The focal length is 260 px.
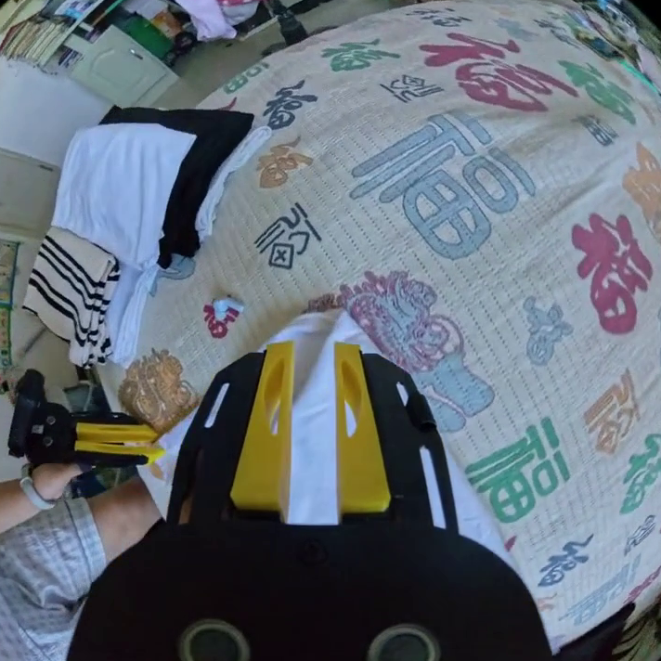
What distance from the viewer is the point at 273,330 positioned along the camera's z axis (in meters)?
0.224

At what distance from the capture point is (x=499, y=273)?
0.178 meters

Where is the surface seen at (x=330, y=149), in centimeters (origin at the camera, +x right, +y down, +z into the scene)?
(0.3, -17.3, 21.7)

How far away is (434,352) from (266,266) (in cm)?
16.0

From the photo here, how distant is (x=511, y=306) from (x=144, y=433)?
1.286ft

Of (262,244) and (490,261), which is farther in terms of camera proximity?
(262,244)

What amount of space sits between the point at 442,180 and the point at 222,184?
0.210 meters

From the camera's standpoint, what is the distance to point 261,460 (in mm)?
65

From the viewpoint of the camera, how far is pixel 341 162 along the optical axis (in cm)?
21.4

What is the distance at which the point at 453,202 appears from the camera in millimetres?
189

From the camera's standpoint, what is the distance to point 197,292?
0.250 m

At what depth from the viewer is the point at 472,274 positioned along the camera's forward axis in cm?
18.4

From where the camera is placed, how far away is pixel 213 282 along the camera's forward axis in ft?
0.801

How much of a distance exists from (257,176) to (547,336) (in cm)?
30.1

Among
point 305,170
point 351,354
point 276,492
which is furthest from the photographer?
point 305,170

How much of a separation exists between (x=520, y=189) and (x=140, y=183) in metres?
0.339

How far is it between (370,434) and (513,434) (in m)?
0.171

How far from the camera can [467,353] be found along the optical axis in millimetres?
182

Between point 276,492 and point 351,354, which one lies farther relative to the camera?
point 351,354

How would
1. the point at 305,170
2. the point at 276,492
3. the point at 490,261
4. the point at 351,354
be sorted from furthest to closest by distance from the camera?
the point at 305,170 → the point at 490,261 → the point at 351,354 → the point at 276,492

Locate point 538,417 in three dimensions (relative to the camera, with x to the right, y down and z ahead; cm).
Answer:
(16.8, 6.5, 16.3)

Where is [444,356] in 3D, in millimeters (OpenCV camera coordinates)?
(87, 19, 187)

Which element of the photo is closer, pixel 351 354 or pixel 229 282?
pixel 351 354
